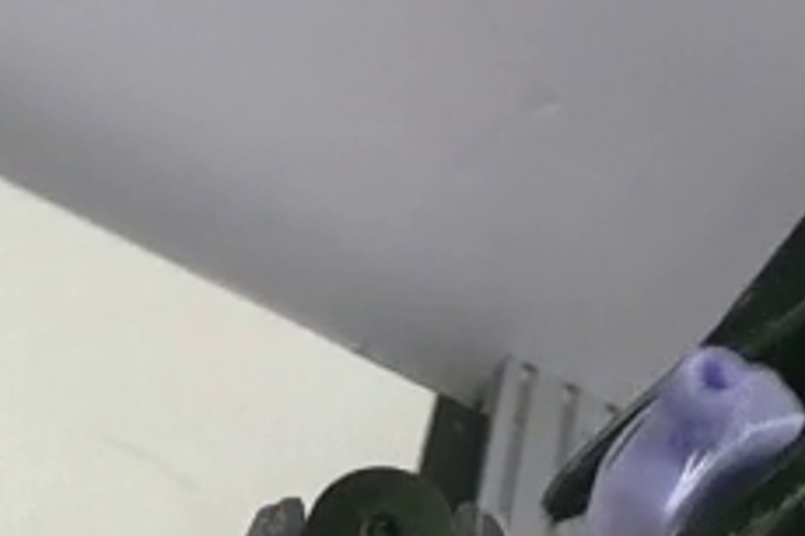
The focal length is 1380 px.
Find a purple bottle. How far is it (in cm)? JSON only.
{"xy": [722, 411], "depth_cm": 23.0}
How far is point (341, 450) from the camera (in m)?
0.727
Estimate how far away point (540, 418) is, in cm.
81.5
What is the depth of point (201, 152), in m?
0.777
